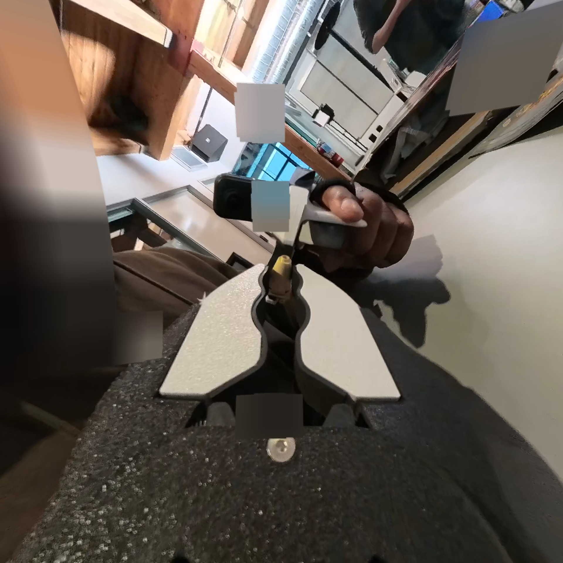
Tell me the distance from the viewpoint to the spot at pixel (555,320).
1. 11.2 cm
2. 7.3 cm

1

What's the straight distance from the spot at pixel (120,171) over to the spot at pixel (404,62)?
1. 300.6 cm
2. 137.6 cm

1

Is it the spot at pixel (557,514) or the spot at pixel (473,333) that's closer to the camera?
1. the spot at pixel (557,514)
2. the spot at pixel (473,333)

1

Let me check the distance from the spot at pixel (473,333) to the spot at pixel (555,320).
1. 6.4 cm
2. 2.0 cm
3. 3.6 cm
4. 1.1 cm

3

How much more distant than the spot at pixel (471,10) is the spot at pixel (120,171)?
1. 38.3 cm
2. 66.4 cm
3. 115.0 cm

3

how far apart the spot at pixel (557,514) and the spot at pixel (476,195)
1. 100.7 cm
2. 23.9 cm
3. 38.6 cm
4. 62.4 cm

2

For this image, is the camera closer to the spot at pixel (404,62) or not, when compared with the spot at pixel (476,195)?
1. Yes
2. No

2

